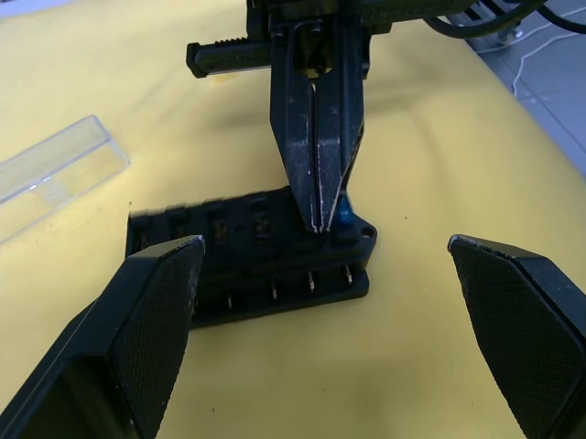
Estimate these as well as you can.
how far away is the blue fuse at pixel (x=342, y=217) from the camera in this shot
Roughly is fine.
About 0.14 metres.
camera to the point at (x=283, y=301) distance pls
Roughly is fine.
About 0.14 metres.
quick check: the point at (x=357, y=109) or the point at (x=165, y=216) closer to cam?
The point at (x=357, y=109).
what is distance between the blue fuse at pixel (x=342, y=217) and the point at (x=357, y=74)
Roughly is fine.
About 0.05 metres.
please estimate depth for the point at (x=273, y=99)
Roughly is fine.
About 0.13 metres.
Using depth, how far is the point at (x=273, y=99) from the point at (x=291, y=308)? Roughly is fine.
About 0.08 metres.
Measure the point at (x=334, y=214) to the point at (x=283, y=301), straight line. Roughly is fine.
About 0.04 metres.
